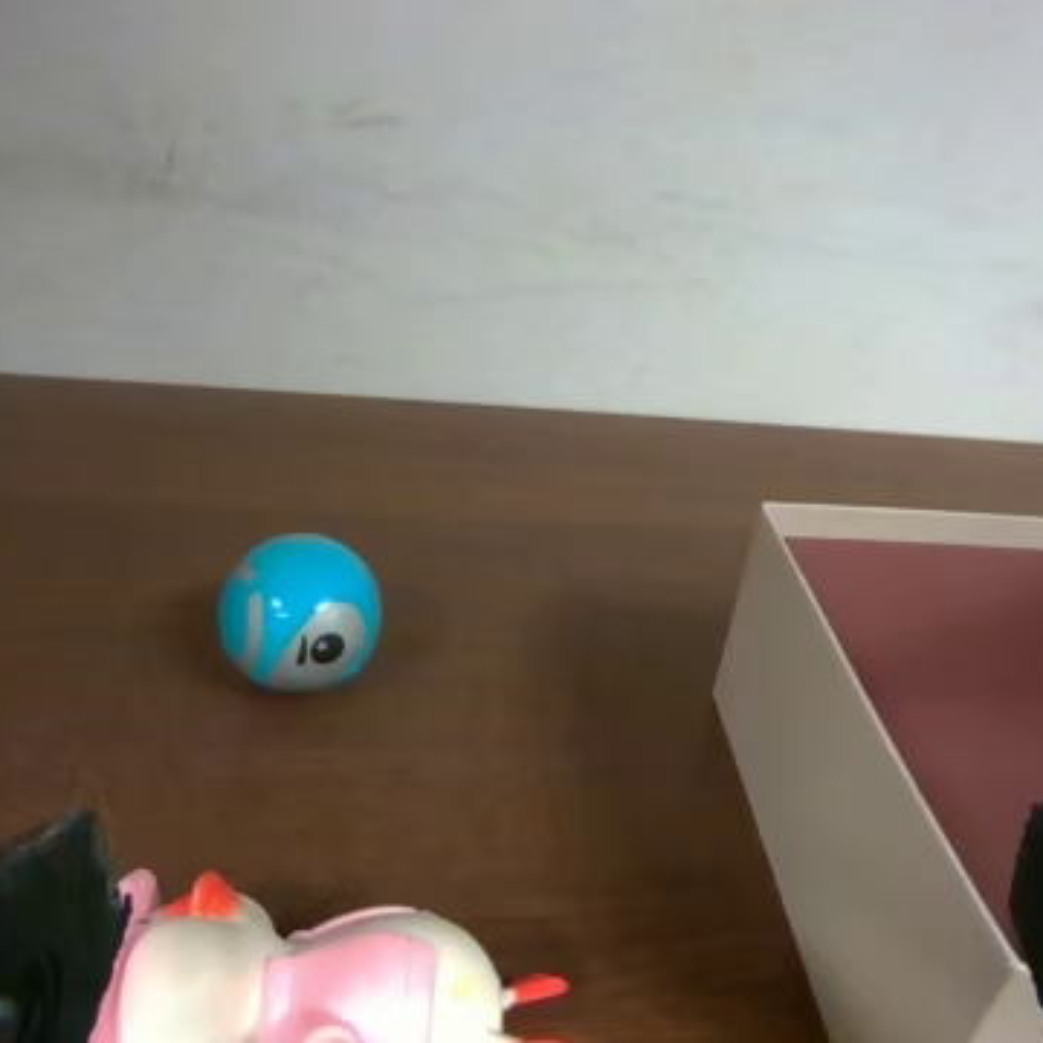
- Suppose two grippers wait at opposite side edges of the image. Which one, left or right, has the shorter reach to the blue ball?
- Left
- Hooking the blue ball and towing it rightward across the picture would take it which way, toward the centre or away from the centre?
- Toward the centre
- Using a heat-style depth colormap where near is light and far is dark, would the pink-and-white duck toy or the blue ball be the darker patch? Answer the pink-and-white duck toy or the blue ball.
- The blue ball
- If pixel rows were numbered from the bottom of the photo upward, which of the pink-and-white duck toy or the blue ball would sit on a higher-numbered row?
- The blue ball
